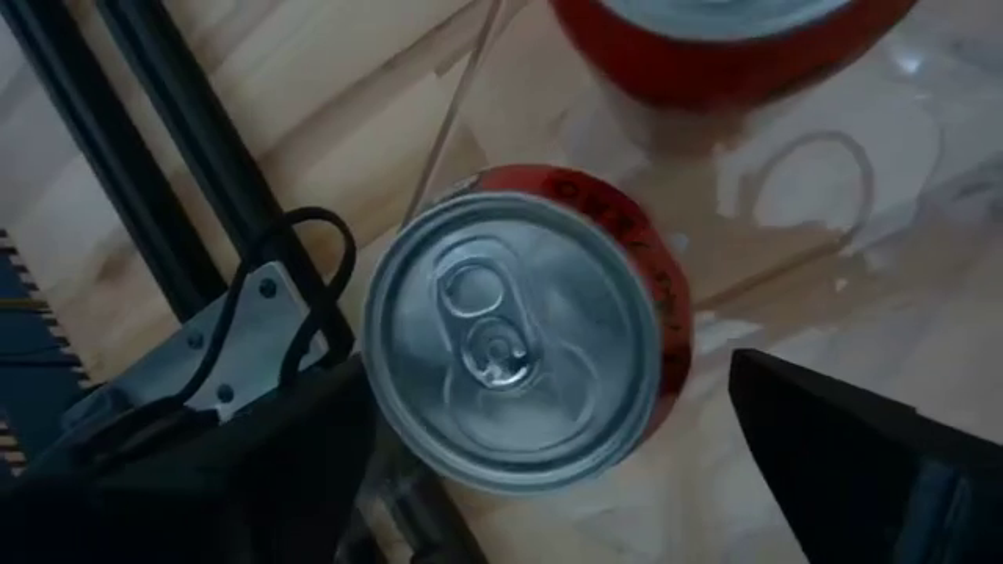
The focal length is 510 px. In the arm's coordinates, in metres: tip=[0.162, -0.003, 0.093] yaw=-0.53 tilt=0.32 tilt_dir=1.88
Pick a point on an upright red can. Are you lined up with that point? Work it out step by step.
Upright red can: at (517, 328)
Where the gripper would land: (552, 375)
Gap right in the picture ~ -0.003 m
Gap up in the picture ~ 0.015 m
Picture right, in the arm's axes = (cos(yaw), sin(yaw)) = (cos(-0.53), sin(-0.53)) = (0.863, -0.506)
Picture up, in the arm's axes = (-sin(yaw), cos(yaw)) = (0.506, 0.863)
Move = gap right * picture right + gap up * picture up = -0.003 * (0.863, -0.506) + 0.015 * (0.506, 0.863) = (0.005, 0.014) m
Target = tip + move = (0.162, -0.003) + (0.005, 0.014) = (0.167, 0.011) m
Distance to move = sqrt(0.005**2 + 0.014**2) = 0.015 m
Lined up (within 0.02 m)? 0.015 < 0.02, so yes
